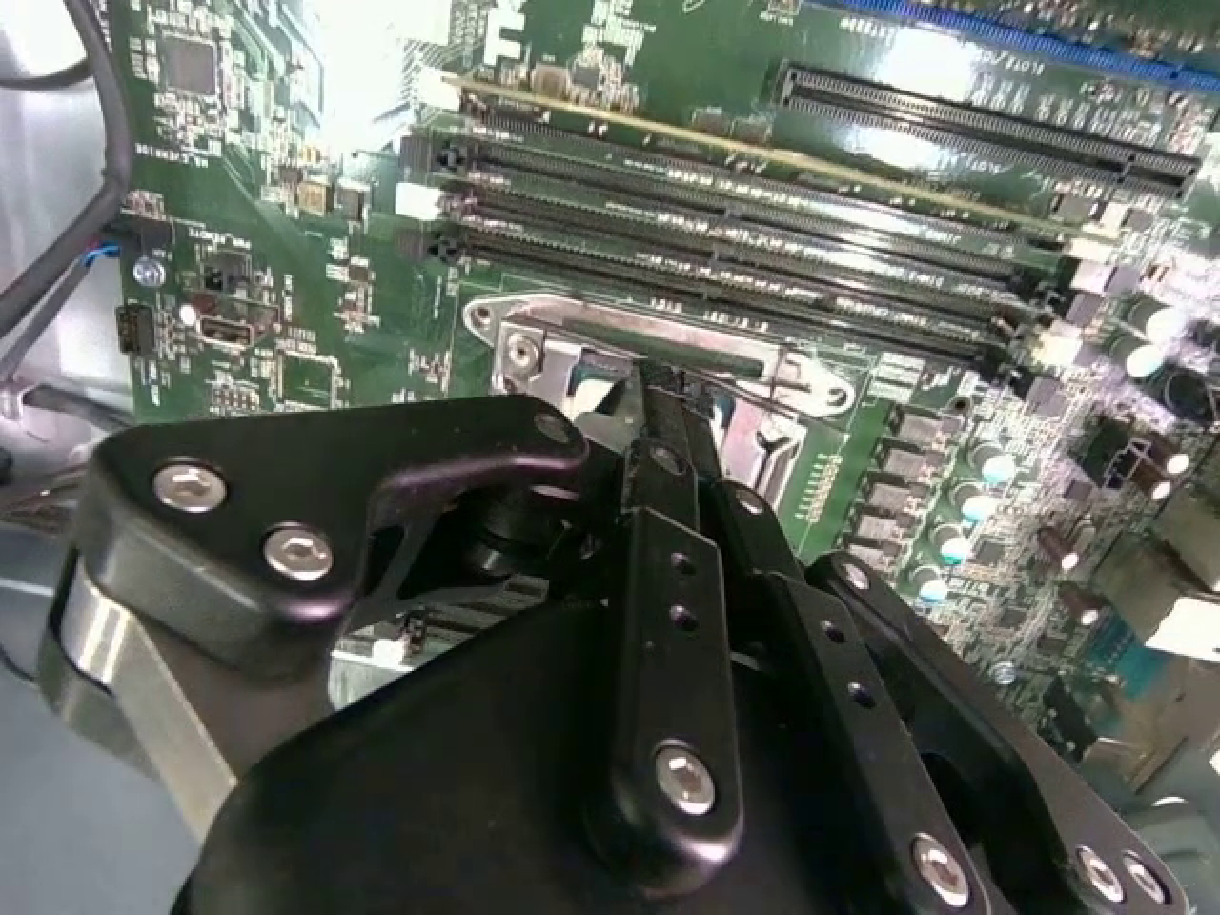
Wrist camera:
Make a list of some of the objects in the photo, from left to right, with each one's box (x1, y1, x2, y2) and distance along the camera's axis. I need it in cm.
- black cable: [0, 0, 133, 337], 16.8 cm
- black cable: [0, 59, 92, 93], 17.8 cm
- green motherboard: [99, 0, 1220, 722], 17.8 cm
- black PCIe slot: [465, 231, 989, 370], 18.4 cm
- black PCIe slot: [473, 151, 1014, 295], 17.6 cm
- black PCIe slot: [475, 189, 1001, 332], 18.2 cm
- black PCIe slot: [780, 63, 1201, 181], 15.5 cm
- cylindrical capacitor: [909, 564, 949, 604], 21.3 cm
- cylindrical capacitor: [930, 524, 970, 566], 20.6 cm
- cylindrical capacitor: [951, 482, 999, 524], 20.0 cm
- cylindrical capacitor: [970, 442, 1016, 486], 19.4 cm
- cylindrical capacitor: [1037, 526, 1079, 572], 20.5 cm
- cylindrical capacitor: [1058, 581, 1104, 627], 21.0 cm
- cylindrical capacitor: [1109, 334, 1165, 379], 17.8 cm
- cylindrical capacitor: [1127, 299, 1190, 345], 17.4 cm
- cylindrical capacitor: [1130, 459, 1172, 501], 19.0 cm
- cylindrical capacitor: [1148, 431, 1191, 477], 18.7 cm

